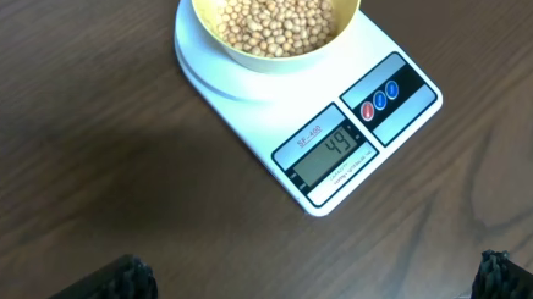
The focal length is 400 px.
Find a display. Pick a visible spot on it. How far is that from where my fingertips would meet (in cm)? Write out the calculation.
Where the fingertips would meet: pixel (313, 280), depth ≈ 9.5 cm
Display: pixel (336, 145), depth ≈ 31.4 cm
Forward = object depth - fingertip depth = 31.4 - 9.5 = 21.9 cm
Right of the fingertips ≈ 1.6 cm
Down from the fingertips ≈ -2.9 cm
Total distance = √(forward² + right² + down²) = √(21.9² + 1.6² + (-2.9)²) = 22.1 cm
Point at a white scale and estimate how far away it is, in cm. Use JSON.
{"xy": [323, 120], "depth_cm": 31.7}
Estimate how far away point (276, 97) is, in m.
0.305
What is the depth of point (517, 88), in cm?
36.8
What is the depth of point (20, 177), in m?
0.306
